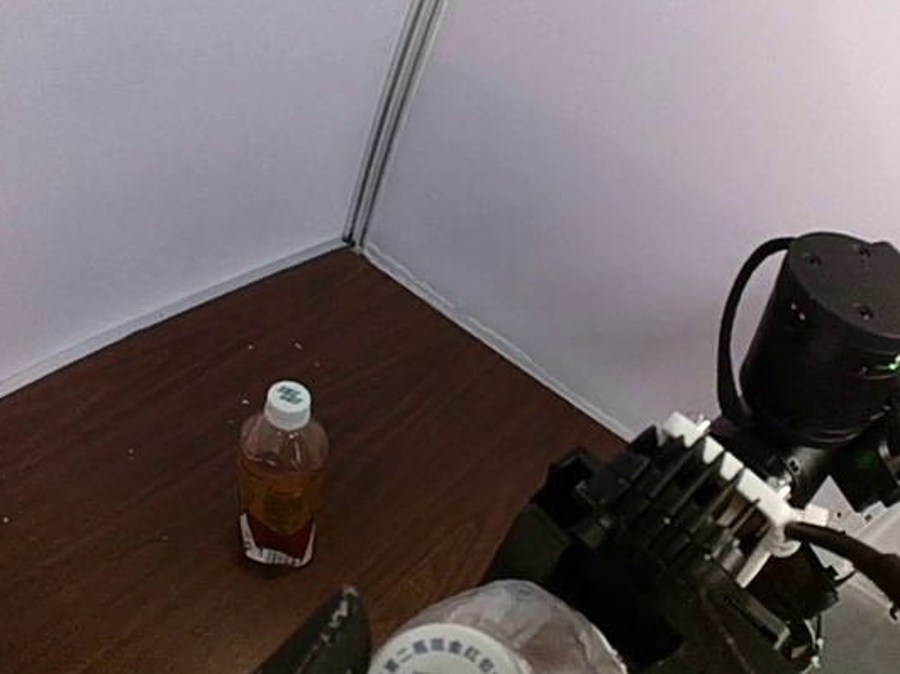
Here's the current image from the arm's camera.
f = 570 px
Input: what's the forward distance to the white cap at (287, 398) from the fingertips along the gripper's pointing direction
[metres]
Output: 0.236
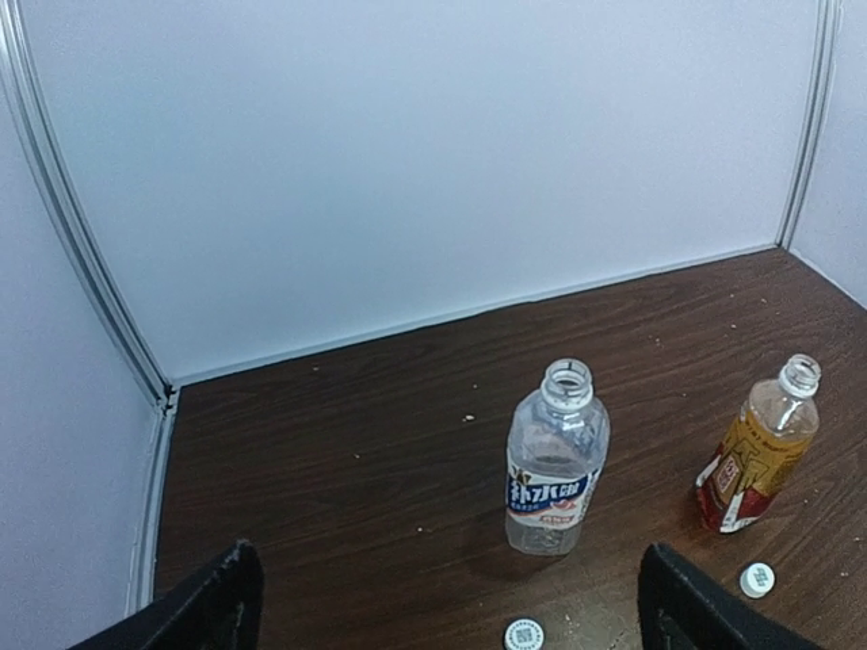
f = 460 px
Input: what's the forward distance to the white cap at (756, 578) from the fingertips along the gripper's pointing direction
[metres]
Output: 0.121
